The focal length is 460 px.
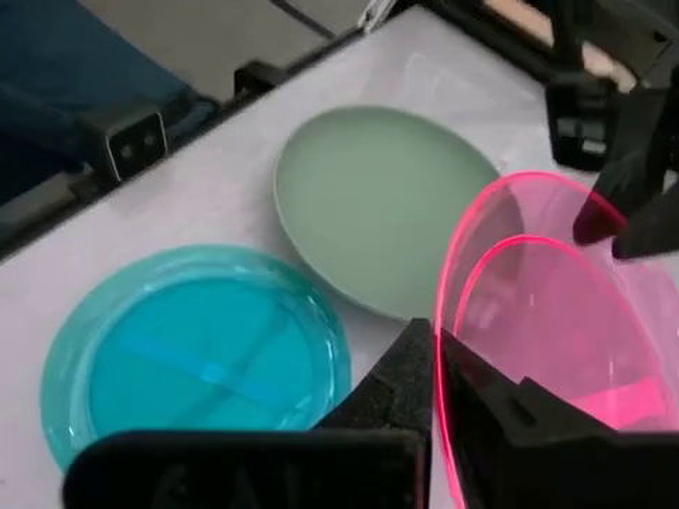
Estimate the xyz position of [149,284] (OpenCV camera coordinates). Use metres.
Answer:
(-0.109, 0.018, 0.278)

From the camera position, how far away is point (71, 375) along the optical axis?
243mm

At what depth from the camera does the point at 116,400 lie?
9.68 inches

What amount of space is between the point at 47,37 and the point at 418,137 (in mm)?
435

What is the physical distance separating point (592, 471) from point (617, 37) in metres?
0.764

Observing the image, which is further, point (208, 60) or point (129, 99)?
point (208, 60)

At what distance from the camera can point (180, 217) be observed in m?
0.318

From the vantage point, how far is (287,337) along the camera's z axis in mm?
284

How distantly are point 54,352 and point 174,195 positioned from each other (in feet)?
0.408

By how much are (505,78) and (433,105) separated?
12.8cm

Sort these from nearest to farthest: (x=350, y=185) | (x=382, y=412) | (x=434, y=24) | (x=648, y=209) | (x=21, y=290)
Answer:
(x=382, y=412)
(x=648, y=209)
(x=21, y=290)
(x=350, y=185)
(x=434, y=24)

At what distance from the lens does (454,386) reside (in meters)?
0.082

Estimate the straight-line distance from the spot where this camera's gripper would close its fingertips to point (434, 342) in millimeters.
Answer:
17

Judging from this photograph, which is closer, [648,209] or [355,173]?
[648,209]

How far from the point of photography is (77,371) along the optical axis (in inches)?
9.65

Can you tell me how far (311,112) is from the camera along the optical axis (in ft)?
1.329

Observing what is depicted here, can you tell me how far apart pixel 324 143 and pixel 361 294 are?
0.127m

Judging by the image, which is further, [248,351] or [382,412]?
[248,351]

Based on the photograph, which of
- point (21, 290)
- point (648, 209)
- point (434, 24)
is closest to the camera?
point (648, 209)

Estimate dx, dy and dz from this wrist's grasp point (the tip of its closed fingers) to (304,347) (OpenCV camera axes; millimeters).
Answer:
(-41, 37, 175)

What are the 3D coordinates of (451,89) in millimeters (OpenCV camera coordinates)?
(119, -174, 477)

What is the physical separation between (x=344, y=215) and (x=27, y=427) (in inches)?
8.60

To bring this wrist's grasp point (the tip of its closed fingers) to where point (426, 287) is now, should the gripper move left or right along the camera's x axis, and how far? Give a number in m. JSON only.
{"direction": "right", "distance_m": 0.041}

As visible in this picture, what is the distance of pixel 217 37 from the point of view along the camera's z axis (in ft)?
5.808

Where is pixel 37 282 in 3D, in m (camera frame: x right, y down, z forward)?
(-0.168, 0.016, 0.274)

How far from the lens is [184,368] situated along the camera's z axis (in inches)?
10.33

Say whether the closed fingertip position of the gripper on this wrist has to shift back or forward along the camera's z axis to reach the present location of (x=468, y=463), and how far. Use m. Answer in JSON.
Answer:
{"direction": "back", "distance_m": 0.033}
